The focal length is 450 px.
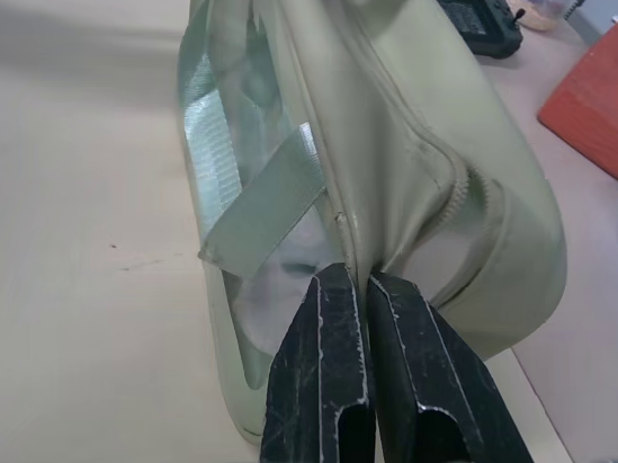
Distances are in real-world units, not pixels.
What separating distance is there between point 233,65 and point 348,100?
0.105 metres

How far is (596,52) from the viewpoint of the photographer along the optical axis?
0.502 m

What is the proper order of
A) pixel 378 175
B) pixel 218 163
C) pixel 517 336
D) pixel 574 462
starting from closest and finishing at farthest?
pixel 378 175 → pixel 517 336 → pixel 218 163 → pixel 574 462

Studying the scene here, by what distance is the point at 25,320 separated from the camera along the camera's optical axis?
0.212 meters

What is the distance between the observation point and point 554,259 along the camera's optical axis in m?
0.112

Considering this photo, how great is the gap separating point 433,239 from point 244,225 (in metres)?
0.059

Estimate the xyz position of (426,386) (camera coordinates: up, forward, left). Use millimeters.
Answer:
(-22, 61, -16)

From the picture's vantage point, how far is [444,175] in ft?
0.344

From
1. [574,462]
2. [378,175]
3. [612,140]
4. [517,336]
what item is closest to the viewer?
[378,175]

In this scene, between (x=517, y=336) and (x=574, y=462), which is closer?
(x=517, y=336)

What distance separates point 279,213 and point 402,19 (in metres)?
0.091

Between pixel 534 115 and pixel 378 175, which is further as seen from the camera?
pixel 534 115

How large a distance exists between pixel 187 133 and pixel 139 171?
0.069 metres

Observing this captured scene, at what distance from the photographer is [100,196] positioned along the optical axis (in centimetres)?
26.0

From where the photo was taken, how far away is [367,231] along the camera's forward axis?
9.6cm

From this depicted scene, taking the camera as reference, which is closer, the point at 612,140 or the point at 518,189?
the point at 518,189

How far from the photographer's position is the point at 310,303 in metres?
0.077

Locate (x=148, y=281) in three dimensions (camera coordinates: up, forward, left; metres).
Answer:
(-0.027, 0.240, 0.086)

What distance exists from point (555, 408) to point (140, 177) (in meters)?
0.292

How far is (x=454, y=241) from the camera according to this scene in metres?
0.105

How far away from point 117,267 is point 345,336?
202mm

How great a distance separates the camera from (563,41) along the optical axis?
1.925 ft

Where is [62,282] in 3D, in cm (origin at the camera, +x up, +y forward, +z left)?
(-2.6, 22.7, 12.4)
